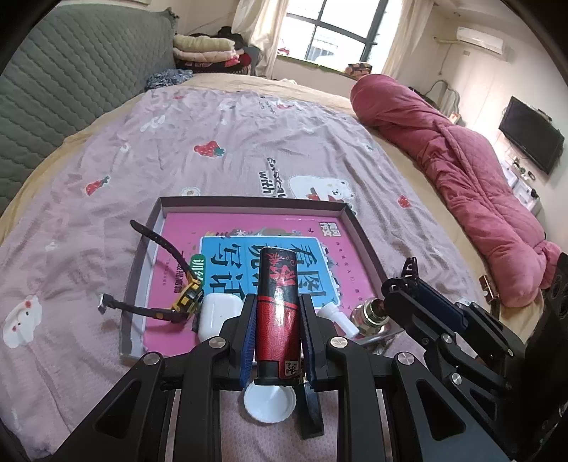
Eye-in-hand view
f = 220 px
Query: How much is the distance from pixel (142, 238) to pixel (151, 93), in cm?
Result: 78.7 cm.
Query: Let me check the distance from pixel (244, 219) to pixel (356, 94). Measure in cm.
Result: 94.9 cm.
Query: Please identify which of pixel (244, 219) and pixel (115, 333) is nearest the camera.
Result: Pixel (115, 333).
